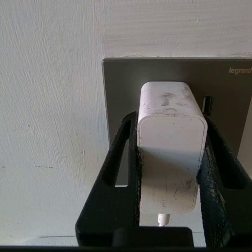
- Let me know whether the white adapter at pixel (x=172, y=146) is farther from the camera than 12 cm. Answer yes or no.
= no
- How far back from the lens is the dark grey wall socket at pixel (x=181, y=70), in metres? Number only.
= 0.127
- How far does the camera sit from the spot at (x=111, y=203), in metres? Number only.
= 0.072
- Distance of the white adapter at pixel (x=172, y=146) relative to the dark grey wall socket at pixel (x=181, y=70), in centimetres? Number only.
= 5.2
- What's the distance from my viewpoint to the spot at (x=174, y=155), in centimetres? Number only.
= 9.8
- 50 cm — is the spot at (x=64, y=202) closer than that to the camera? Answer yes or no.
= yes
